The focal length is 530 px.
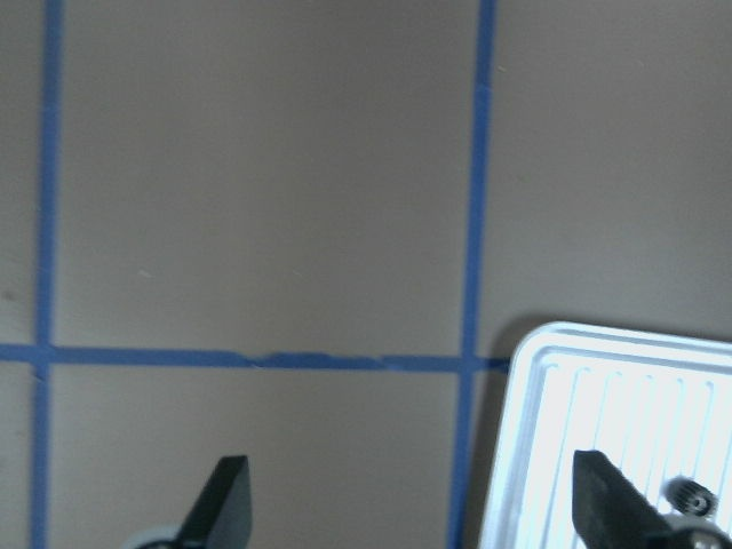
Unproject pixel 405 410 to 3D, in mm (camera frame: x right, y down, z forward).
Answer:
(22, 80, 313)

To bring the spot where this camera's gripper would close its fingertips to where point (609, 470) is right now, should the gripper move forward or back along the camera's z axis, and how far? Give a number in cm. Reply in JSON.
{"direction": "back", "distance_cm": 2.9}

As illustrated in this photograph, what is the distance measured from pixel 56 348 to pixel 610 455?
32.8 cm

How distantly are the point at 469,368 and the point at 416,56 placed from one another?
0.182 meters

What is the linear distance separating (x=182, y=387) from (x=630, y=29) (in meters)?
0.333

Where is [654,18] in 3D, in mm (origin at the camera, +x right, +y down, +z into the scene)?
(169, -151, 312)

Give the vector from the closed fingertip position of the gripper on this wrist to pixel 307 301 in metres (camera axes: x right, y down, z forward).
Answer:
(-0.047, -0.042, 0.145)

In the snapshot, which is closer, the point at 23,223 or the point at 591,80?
the point at 23,223

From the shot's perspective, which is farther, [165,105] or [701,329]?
[701,329]

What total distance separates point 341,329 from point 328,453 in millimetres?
73

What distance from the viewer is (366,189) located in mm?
303

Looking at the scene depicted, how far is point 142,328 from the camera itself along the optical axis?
0.297 metres

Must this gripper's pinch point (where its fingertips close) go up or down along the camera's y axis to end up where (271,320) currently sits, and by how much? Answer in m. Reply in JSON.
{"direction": "up", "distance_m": 0.031}

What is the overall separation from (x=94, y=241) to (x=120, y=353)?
64 millimetres

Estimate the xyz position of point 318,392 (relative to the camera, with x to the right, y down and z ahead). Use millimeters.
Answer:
(-29, 69, 309)

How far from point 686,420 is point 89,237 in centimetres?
36.6

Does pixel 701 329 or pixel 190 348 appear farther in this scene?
pixel 701 329

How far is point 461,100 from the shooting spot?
0.998 feet

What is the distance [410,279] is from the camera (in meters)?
0.309

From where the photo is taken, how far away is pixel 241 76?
293 mm

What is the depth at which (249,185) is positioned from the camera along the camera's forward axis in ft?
0.977

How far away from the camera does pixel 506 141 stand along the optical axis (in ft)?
1.010

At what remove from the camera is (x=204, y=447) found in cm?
30.5

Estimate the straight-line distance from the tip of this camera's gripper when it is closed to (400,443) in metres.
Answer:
0.160

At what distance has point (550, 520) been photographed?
0.322 meters
